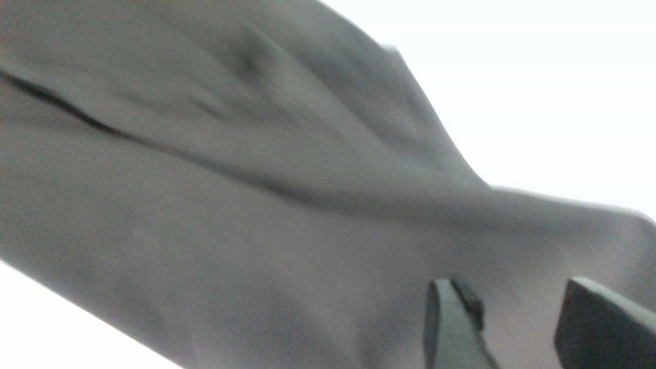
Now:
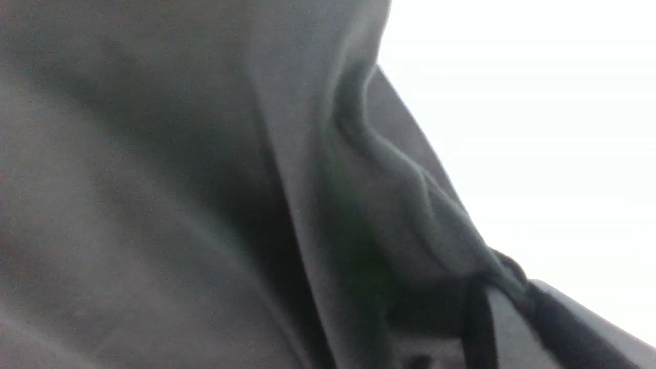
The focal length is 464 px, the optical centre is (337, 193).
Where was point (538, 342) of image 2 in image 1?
on the gripper
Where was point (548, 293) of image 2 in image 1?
on the gripper
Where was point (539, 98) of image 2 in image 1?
out of view
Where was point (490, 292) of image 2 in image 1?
on the gripper
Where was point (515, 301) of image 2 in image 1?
on the gripper
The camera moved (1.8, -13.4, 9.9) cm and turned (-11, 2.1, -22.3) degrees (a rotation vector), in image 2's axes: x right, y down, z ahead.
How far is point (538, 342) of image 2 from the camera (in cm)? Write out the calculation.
Same point in image 1: it moves with the camera, so can't triangulate
Depth by eye ≈ 8.6 cm
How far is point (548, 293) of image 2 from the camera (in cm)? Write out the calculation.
Same point in image 1: it moves with the camera, so can't triangulate
Depth by eye ≈ 9.9 cm
